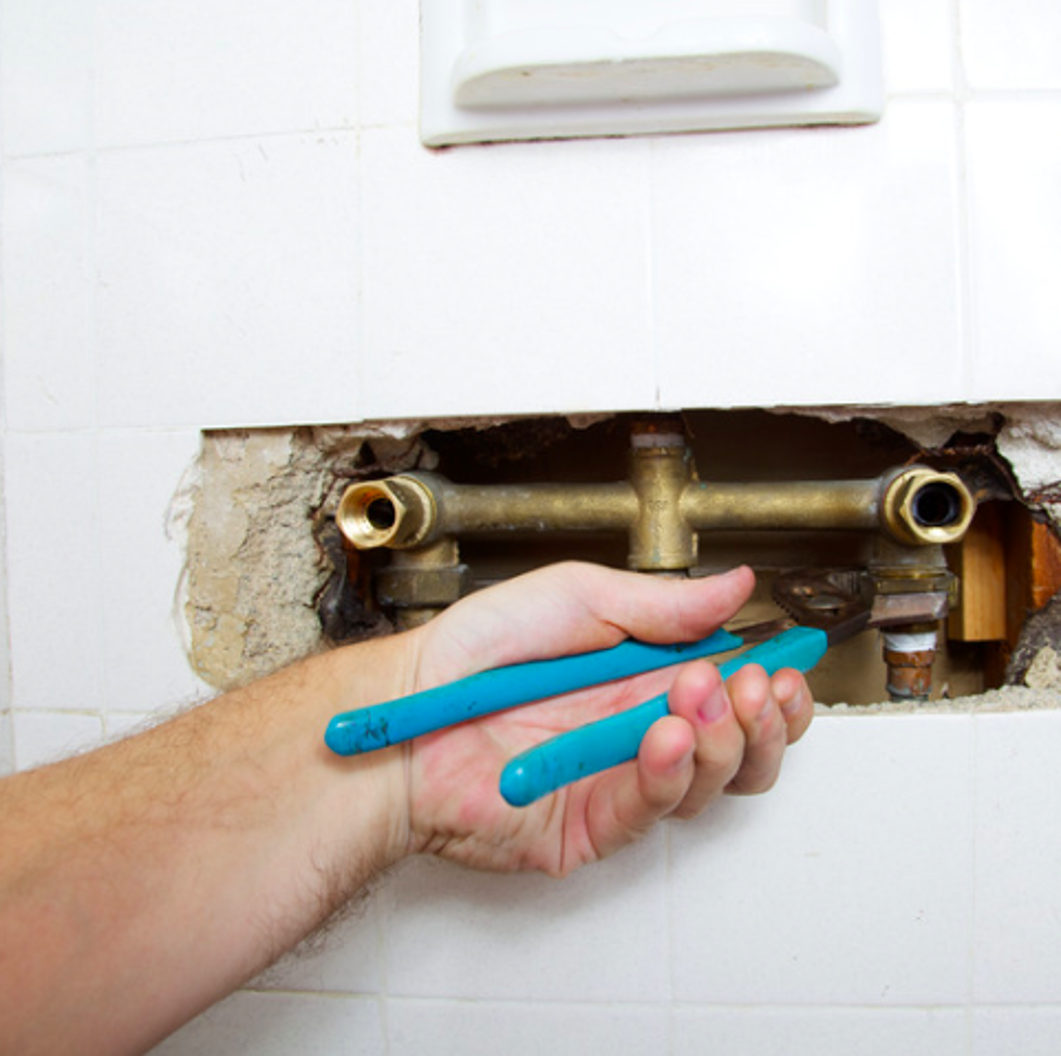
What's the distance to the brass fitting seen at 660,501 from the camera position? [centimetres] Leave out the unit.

43.8

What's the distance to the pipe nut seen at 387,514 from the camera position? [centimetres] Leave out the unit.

45.1

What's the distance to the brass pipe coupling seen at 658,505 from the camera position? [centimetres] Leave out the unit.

43.8

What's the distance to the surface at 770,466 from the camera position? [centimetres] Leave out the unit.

52.4

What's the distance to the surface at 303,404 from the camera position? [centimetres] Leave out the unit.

43.7

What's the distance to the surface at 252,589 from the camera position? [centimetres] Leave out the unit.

45.2

